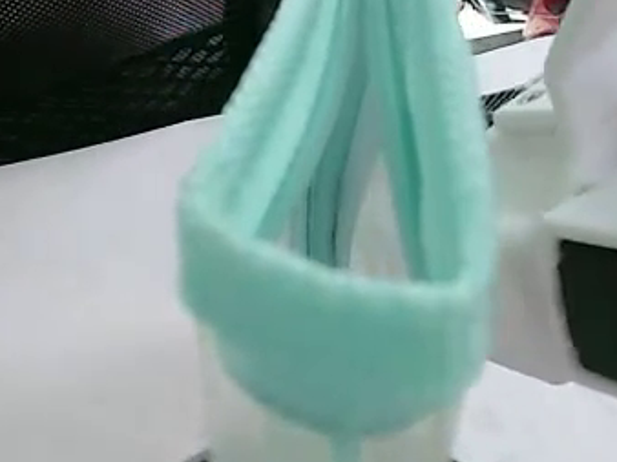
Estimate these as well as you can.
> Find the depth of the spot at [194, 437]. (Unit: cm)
Maybe 29 cm.
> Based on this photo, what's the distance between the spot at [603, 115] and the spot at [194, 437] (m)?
Estimated: 0.20 m.
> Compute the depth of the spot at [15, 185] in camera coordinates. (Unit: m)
Depth: 0.39 m.
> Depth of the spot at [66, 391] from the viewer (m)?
Its depth is about 0.30 m.
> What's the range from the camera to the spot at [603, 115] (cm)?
The camera is 13 cm from the spot at [603, 115].
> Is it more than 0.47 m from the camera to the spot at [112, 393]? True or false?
False
